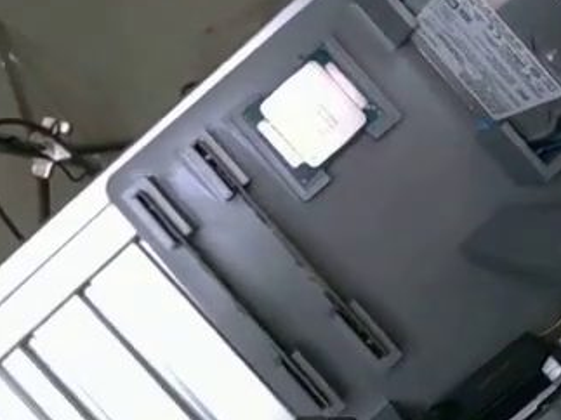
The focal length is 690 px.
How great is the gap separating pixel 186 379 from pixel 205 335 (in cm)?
2.4

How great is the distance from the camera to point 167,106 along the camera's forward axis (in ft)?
4.004

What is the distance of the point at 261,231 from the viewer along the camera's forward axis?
345 mm

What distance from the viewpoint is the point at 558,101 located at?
10.28 inches

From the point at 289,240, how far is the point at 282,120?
0.059 meters

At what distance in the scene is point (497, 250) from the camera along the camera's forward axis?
11.76 inches

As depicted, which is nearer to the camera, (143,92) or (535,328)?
(535,328)

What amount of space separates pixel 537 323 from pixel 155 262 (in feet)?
0.648

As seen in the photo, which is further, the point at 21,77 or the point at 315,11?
the point at 21,77

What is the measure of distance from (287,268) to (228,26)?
959mm

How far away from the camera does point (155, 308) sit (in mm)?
354

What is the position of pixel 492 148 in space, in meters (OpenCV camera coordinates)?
(0.105, -0.031, 0.340)

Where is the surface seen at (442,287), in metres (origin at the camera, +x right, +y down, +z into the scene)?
(0.082, 0.039, 0.349)

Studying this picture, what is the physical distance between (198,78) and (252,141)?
0.920 metres

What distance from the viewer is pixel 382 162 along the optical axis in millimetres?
348

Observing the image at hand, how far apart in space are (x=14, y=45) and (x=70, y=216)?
38.78 inches

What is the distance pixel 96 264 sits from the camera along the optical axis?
352mm

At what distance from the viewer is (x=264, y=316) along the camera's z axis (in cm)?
34.5

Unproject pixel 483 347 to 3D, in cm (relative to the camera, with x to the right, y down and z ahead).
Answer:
(10.2, 7.0, 34.9)

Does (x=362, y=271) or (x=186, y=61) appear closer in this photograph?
(x=362, y=271)

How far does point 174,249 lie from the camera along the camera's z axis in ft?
1.067
